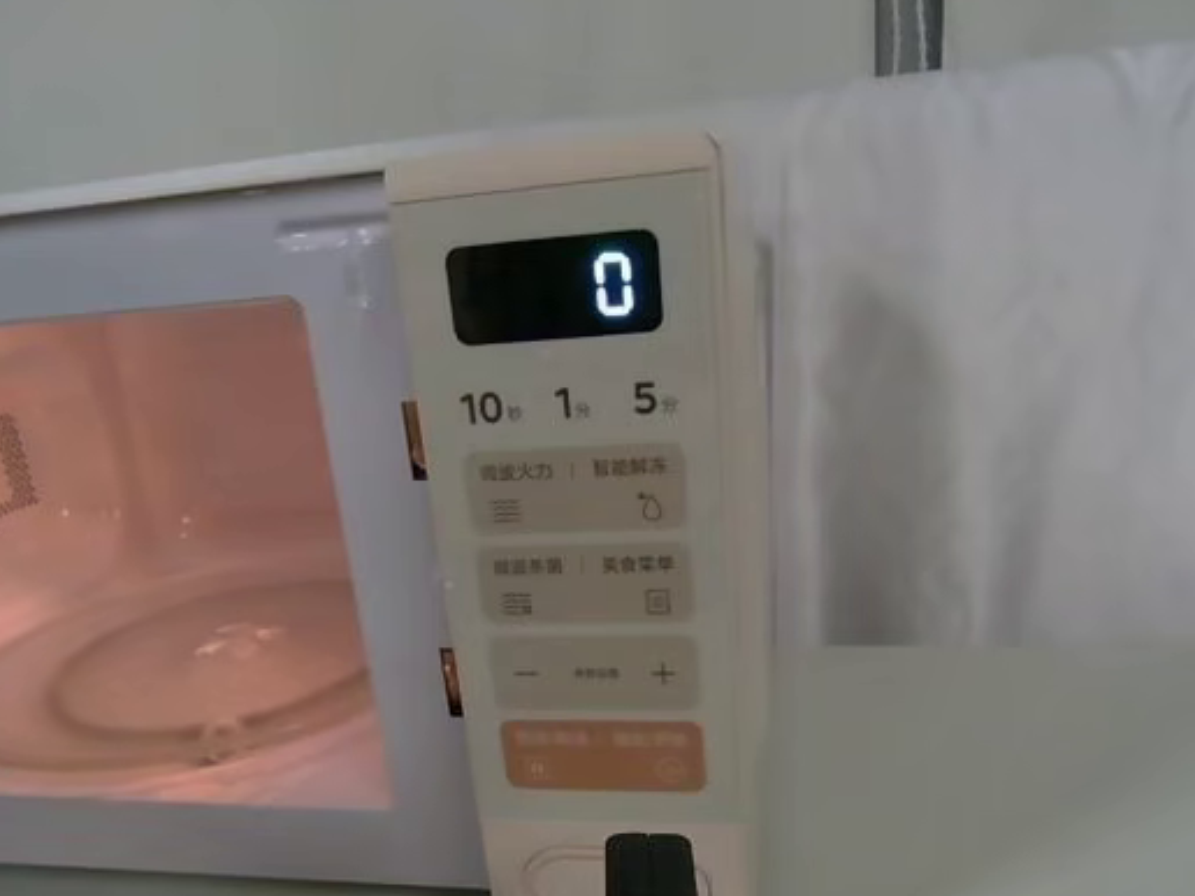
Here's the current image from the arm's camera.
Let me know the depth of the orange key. approx. 260 millimetres
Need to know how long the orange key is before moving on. approx. 58 millimetres
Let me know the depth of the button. approx. 277 millimetres
